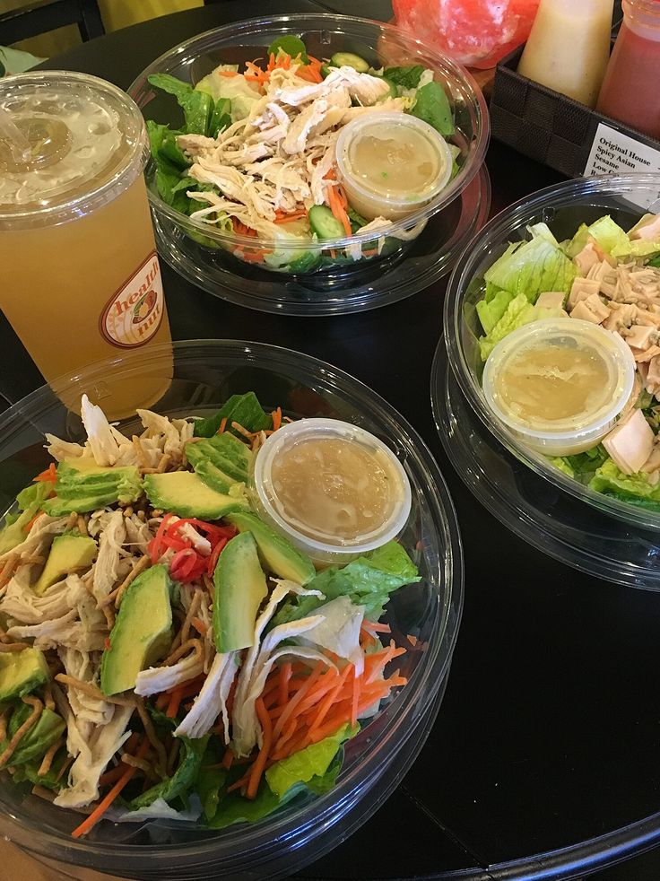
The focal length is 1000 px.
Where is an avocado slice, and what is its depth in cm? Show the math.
Position in the image: (138, 631)
Edges: (113, 693), (164, 566)
Apparent size = sqrt((164 - 113)^2 + (693 - 566)^2) = 137 px
Physical size: about 5.5 cm
Distance from the camera = focal length * physical size / apparent size = 1000 * 5.5 / 137 = 40.1 cm
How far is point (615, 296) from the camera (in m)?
0.556
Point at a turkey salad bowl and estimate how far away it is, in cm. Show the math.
Position in the image: (293, 136)
Edges: (153, 147), (487, 134)
Apparent size = sqrt((487 - 153)^2 + (147 - 134)^2) = 334 px
Physical size: about 20.6 cm
Distance from the camera = focal length * physical size / apparent size = 1000 * 20.6 / 334 = 61.7 cm
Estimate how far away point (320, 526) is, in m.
0.454
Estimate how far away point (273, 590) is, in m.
0.427
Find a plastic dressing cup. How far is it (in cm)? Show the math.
Position in the image: (560, 384)
Edges: (484, 395), (633, 373)
Apparent size = sqrt((633 - 484)^2 + (395 - 373)^2) = 151 px
Physical size: about 7.8 cm
Distance from the camera = focal length * physical size / apparent size = 1000 * 7.8 / 151 = 51.7 cm
